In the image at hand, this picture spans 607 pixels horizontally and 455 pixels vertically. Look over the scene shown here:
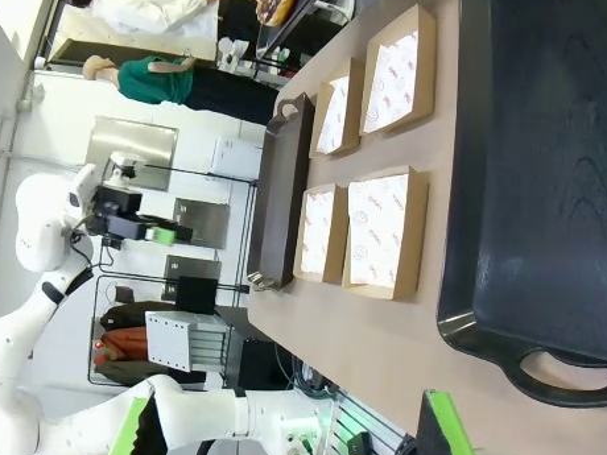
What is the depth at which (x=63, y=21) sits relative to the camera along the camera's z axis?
425.3 centimetres

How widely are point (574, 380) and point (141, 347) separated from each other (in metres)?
3.89

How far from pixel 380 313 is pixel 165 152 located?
4075mm

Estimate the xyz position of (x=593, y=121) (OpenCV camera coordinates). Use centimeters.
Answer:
(21.0, -8.1, 30.0)

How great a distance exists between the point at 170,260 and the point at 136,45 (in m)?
2.10

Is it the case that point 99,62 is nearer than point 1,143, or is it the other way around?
point 99,62

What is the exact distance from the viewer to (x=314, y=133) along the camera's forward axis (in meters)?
0.85

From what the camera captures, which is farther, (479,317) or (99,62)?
(99,62)

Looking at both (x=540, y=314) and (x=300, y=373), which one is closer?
(x=540, y=314)

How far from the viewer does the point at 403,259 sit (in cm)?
50.6

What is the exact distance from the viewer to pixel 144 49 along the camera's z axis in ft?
13.56

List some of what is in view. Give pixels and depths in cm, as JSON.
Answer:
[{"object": "black tray", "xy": [595, 141], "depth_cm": 29.7}]

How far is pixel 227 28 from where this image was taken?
231.9 centimetres

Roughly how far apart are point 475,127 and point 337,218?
29.5 centimetres

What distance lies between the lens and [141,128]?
13.934ft

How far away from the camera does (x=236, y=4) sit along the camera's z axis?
2.26 metres

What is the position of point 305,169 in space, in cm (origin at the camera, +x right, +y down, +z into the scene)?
(0.4, -10.9, 89.0)

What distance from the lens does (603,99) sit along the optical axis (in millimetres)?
291
